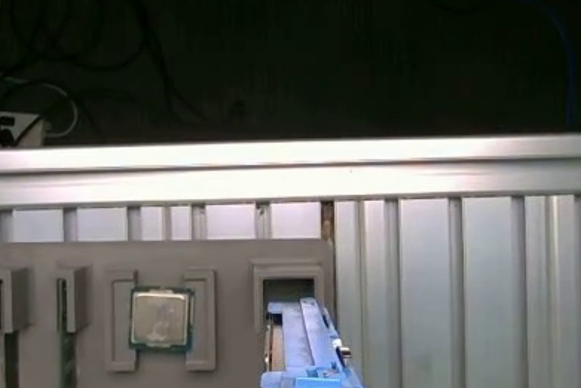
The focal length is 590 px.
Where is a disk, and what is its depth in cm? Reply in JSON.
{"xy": [303, 336], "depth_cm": 19.2}
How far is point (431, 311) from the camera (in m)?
0.367
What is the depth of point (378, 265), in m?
0.366
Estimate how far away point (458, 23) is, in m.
1.204
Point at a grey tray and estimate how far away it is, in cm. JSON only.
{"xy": [238, 269], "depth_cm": 35.3}
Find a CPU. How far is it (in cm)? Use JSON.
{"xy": [159, 317], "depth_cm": 34.1}
